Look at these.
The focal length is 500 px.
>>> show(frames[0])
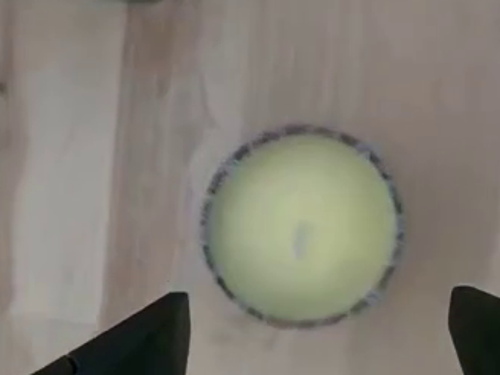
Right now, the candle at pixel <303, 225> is 4cm from the gripper tips.
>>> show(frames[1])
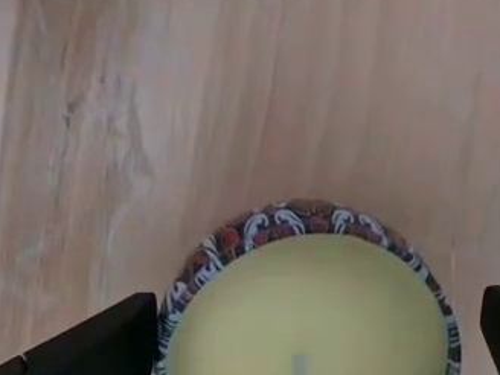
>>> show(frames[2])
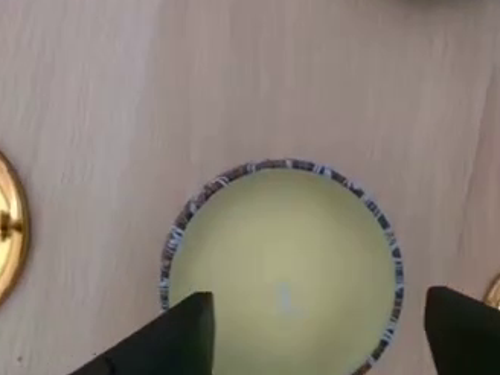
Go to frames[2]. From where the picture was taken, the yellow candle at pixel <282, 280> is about 13cm away.
